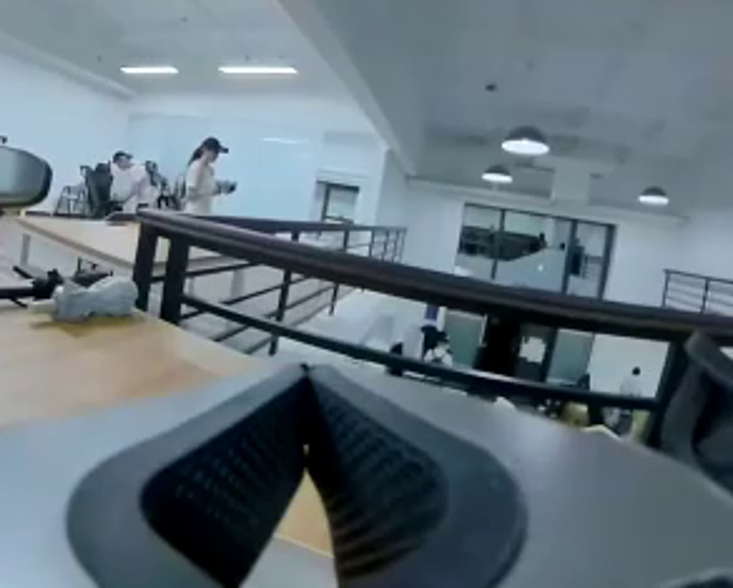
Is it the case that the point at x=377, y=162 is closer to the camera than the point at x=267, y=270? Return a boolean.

False

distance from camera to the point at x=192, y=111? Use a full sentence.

The point at x=192, y=111 has a depth from the camera of 5.46 m.

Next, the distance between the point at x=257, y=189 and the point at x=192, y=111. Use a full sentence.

The direct distance between the point at x=257, y=189 and the point at x=192, y=111 works out to 1.95 m.

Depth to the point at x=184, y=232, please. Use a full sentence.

Looking through the camera, the point at x=184, y=232 is about 1.04 m away.

